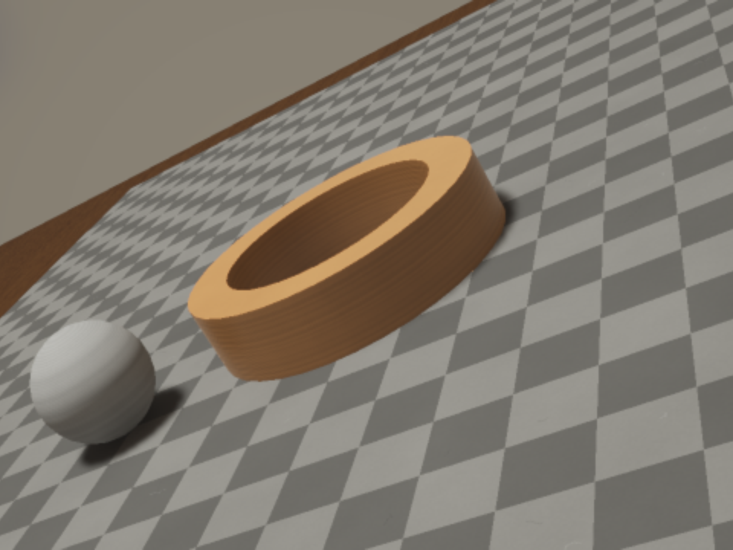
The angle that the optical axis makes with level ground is 18 degrees.
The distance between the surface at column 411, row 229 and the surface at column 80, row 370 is 4.4 inches.
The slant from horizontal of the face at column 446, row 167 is 0 degrees.
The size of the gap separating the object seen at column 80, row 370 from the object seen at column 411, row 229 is 0.7 inches.
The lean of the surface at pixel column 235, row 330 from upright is 0 degrees.
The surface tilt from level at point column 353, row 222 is 90 degrees.
